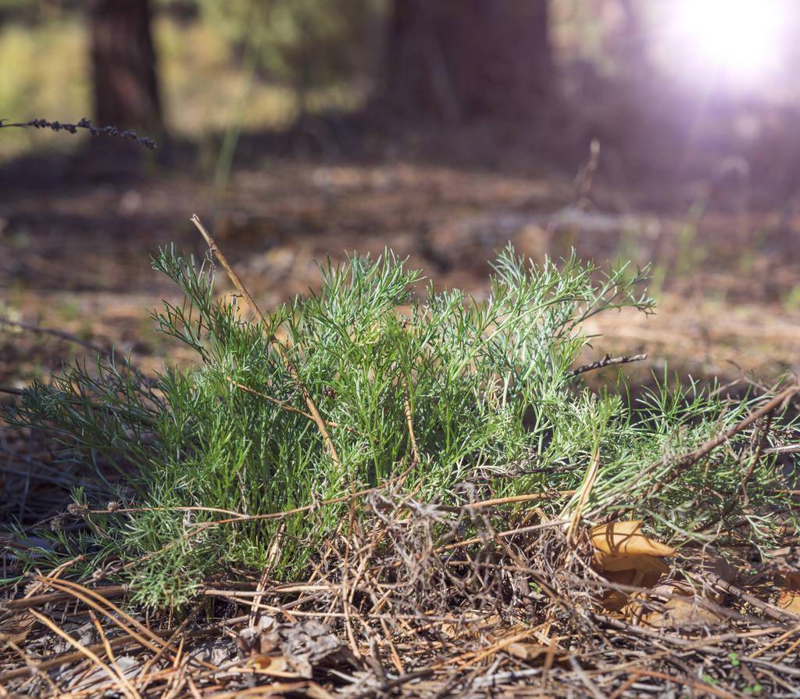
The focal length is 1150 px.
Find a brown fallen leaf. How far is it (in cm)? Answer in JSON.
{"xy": [678, 607], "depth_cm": 53.0}
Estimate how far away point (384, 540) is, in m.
0.54
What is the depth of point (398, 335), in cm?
54.7
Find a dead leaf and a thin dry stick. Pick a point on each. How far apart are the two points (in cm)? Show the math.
Dead leaf: pixel (293, 647), depth ≈ 50.6 cm
Thin dry stick: pixel (273, 338), depth ≈ 56.4 cm
Gap in the image plane ≈ 13.7 cm
Depth gap = 56.4 - 50.6 = 5.8 cm
Distance = √(gap in the image plane² + depth gap²) = √(13.7² + 5.8²) = 14.9 cm
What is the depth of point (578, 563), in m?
0.53
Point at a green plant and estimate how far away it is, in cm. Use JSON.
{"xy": [378, 423], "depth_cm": 56.0}
